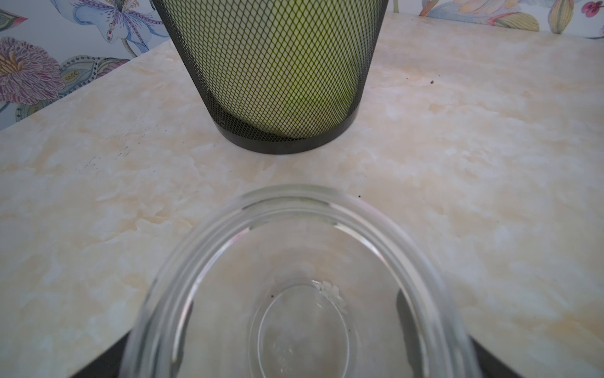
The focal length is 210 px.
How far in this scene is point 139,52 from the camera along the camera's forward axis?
41.3 centimetres

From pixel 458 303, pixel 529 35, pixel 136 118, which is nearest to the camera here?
pixel 458 303

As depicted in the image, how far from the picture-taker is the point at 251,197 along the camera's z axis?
195 millimetres

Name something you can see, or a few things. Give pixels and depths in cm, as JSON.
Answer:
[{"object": "bin", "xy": [277, 65], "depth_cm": 15.5}, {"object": "table", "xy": [97, 164], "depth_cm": 23.2}]

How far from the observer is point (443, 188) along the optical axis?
189 millimetres

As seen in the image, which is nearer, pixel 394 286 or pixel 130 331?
pixel 130 331

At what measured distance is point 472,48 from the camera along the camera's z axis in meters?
0.322

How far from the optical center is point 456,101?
256mm

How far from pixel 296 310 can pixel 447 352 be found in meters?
0.092

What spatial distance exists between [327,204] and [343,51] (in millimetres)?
114

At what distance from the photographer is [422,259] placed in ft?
0.511

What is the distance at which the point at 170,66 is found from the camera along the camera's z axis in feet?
1.140

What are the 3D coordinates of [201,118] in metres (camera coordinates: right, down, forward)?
(-0.118, -0.074, 0.266)

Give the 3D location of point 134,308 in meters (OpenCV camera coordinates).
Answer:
(-0.113, 0.084, 0.149)

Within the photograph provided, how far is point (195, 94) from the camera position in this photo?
298mm

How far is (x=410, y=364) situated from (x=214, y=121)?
0.793 ft

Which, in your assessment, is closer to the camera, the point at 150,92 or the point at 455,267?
the point at 455,267

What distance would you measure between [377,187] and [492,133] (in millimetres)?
146
